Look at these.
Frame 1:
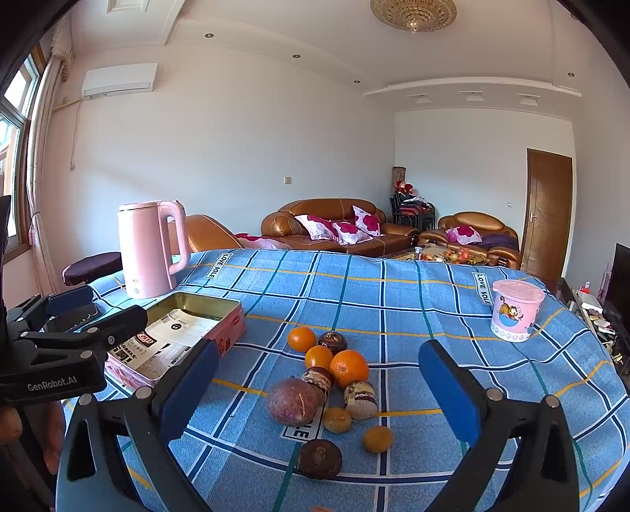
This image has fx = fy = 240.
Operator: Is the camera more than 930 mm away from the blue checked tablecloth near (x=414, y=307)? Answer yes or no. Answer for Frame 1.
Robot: no
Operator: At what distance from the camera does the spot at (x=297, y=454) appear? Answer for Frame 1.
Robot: about 167 mm
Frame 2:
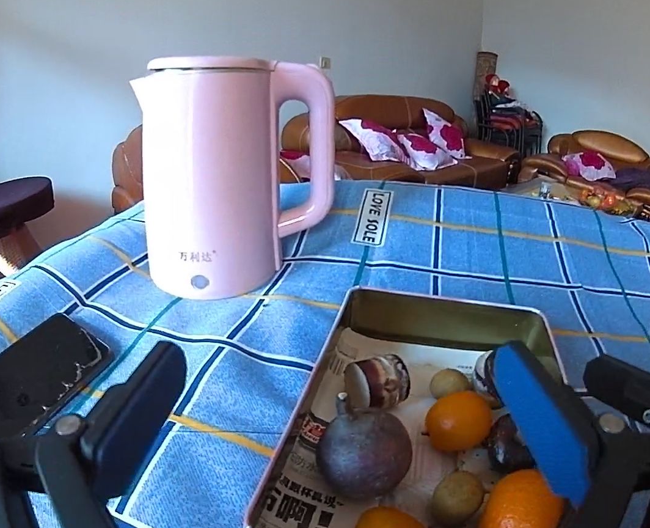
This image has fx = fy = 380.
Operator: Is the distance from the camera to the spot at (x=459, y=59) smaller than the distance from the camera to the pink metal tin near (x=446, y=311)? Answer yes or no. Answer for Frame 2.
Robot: no
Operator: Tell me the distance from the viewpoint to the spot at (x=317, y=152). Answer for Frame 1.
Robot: about 3028 mm
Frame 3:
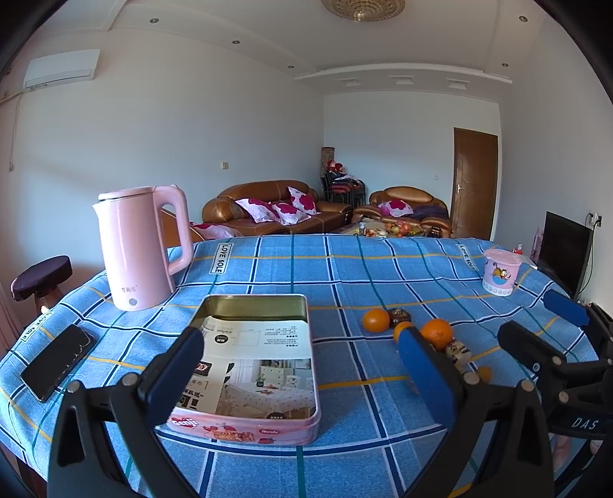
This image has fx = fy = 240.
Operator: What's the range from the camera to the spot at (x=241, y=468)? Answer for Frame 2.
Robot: about 180 mm
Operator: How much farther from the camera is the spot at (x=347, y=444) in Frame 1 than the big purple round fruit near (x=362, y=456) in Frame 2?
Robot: 25 mm
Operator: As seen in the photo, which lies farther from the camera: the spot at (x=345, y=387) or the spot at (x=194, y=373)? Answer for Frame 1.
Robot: the spot at (x=345, y=387)
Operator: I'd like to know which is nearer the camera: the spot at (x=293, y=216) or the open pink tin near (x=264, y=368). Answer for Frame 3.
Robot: the open pink tin near (x=264, y=368)
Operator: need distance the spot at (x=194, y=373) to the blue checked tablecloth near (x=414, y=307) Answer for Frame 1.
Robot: about 415 mm
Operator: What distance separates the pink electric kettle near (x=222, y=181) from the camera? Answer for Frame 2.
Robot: about 303 mm
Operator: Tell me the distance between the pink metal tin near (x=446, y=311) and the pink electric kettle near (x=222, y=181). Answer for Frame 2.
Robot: about 210 mm
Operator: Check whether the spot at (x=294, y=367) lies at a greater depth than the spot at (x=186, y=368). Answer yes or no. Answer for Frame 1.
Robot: yes
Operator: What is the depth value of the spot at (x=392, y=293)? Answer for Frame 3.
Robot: about 414 mm
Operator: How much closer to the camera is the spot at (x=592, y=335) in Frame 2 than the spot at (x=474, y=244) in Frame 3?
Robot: 265 mm
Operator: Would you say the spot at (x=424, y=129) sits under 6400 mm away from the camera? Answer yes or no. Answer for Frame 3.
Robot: yes
